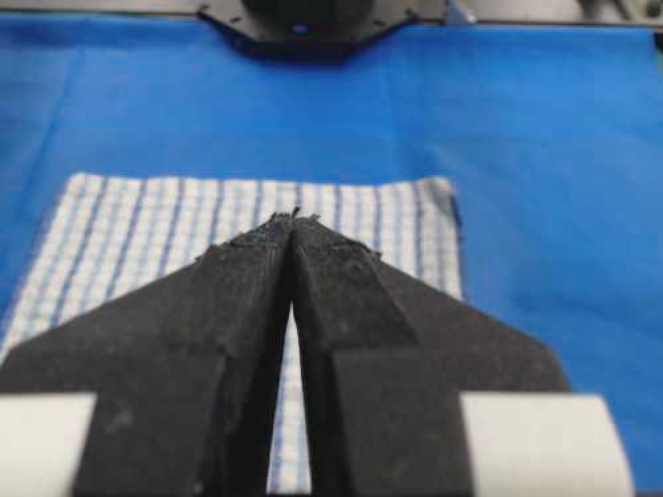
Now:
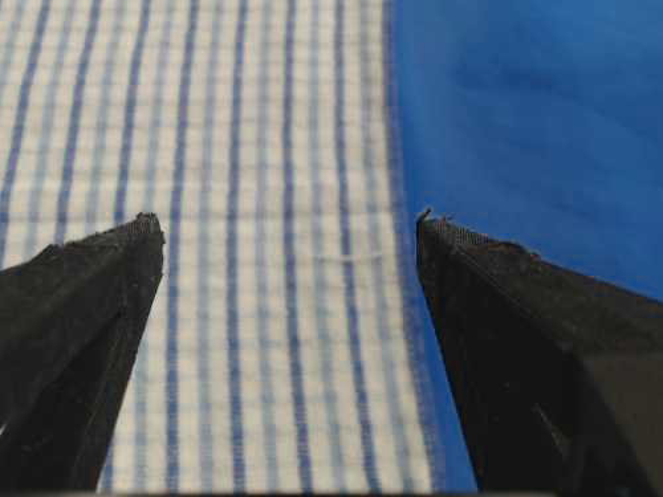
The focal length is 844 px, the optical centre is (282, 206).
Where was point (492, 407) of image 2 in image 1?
on the gripper
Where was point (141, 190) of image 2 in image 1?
hidden
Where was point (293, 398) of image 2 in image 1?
out of view
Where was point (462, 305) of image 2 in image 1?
on the gripper
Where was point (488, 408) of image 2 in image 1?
on the gripper
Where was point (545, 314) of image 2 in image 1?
on the gripper
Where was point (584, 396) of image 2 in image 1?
on the gripper
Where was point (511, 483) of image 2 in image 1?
on the gripper
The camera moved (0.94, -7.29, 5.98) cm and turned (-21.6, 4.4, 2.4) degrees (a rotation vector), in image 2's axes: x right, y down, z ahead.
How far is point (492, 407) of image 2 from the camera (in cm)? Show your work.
In image 1: it moves with the camera, so can't triangulate
Depth ≈ 12.9 cm
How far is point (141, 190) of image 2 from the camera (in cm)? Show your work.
In image 1: hidden, so can't triangulate
Depth ≈ 39.3 cm
